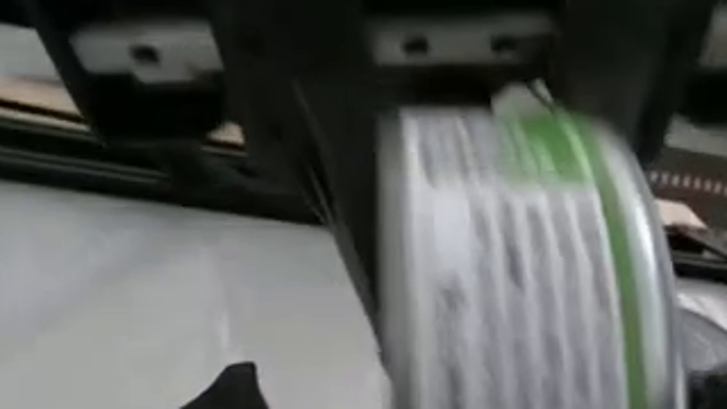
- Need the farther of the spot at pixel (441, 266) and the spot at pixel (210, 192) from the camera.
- The spot at pixel (210, 192).
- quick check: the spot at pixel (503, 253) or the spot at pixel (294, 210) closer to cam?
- The spot at pixel (503, 253).
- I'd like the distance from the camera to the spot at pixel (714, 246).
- 69.9 centimeters.
